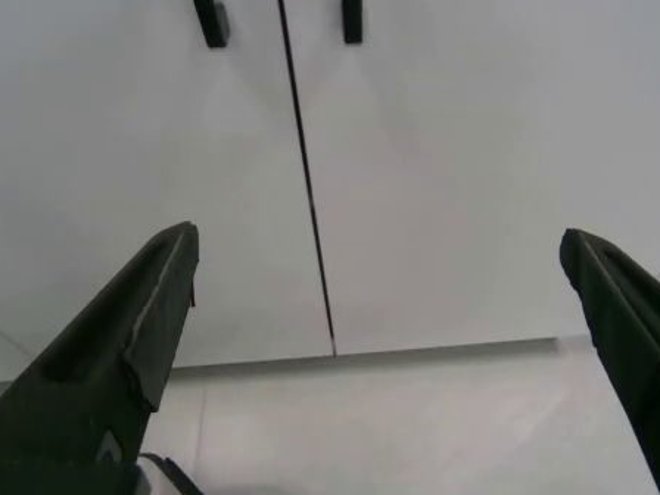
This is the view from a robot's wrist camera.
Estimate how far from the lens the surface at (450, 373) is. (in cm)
71.5 cm

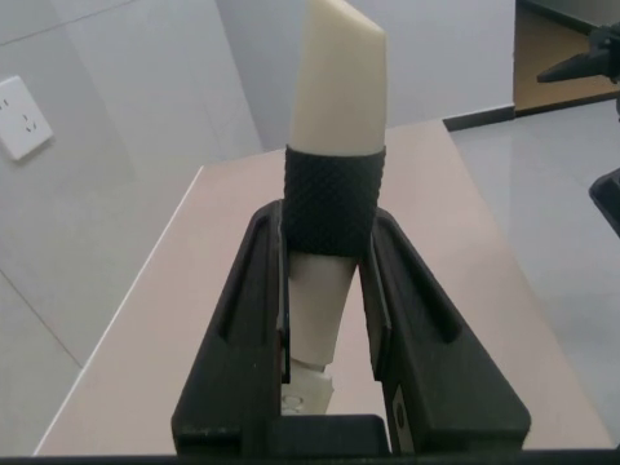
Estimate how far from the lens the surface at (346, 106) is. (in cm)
9.1 cm

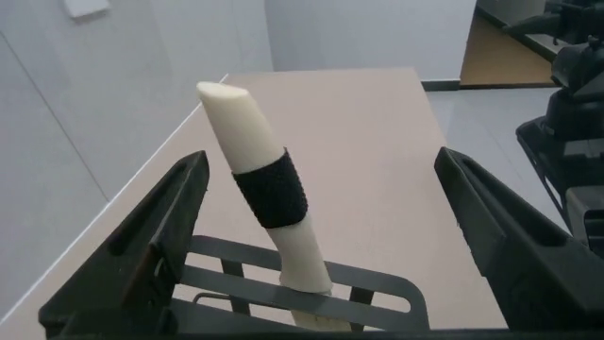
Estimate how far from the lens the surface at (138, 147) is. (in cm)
61.9 cm

